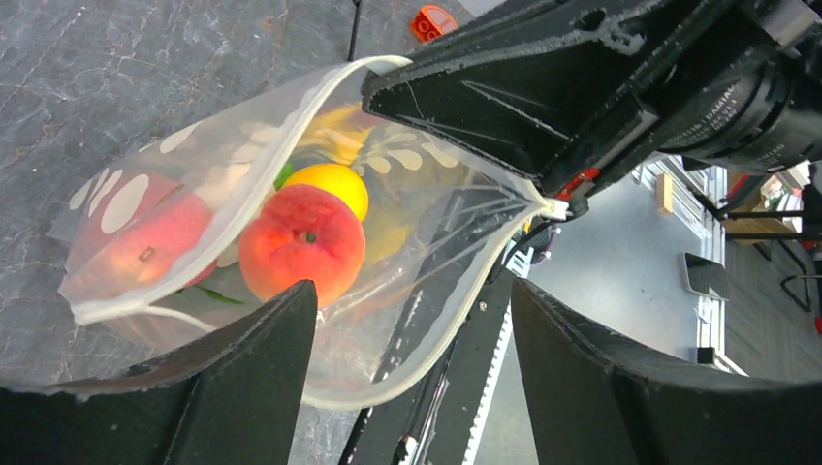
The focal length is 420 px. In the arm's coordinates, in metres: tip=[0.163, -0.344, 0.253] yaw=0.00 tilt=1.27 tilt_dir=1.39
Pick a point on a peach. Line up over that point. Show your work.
Peach: at (303, 239)
Where the gripper would land: (270, 342)
Gap right in the image ≈ -0.012 m (as if seen from straight overhead; perspective puts the point's pixel right of the landing spot)
Gap up in the image ≈ 0.047 m
Image right, in the arm's axes = (cos(yaw), sin(yaw)) = (cos(0.00), sin(0.00)) = (1.000, 0.000)
Image up, in the arm's axes = (-sin(yaw), cos(yaw)) = (0.000, 1.000)
Move = gap right × image right + gap up × image up = -0.012 × (1.000, 0.000) + 0.047 × (0.000, 1.000) = (-0.012, 0.047) m
Target = tip + move = (0.163, -0.344) + (-0.012, 0.047) = (0.151, -0.297) m
Length of the move = √((-0.012)² + 0.047²) = 0.049 m
Lined up to begin with (within 0.02 m)? 0.049 ≥ 0.02, so no
